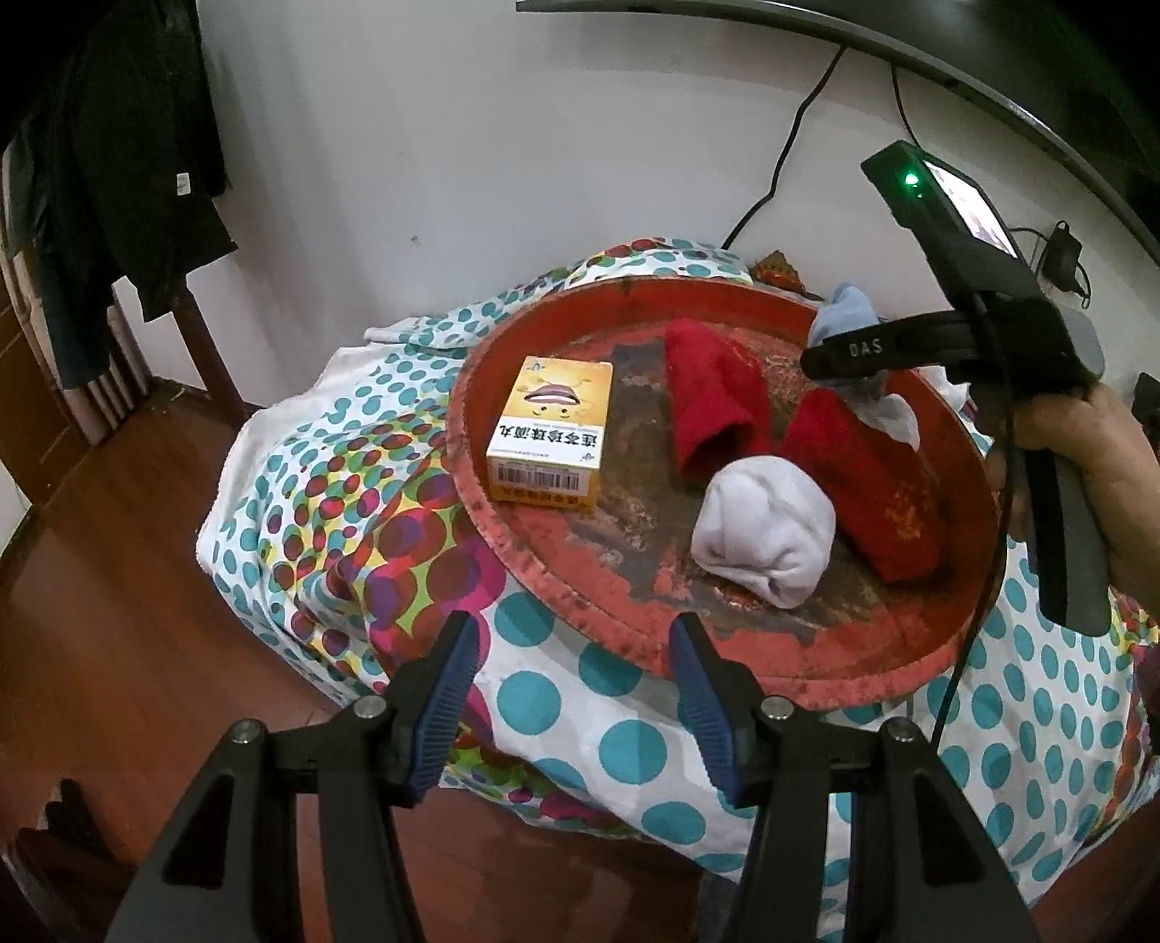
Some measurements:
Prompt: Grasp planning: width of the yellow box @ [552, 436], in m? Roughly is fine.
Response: 0.05 meters

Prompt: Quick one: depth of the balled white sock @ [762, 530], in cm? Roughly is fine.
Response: 16 centimeters

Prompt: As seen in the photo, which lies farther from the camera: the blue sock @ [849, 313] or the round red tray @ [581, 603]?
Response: the blue sock

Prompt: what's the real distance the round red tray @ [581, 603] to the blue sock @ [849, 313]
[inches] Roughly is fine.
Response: 9 inches

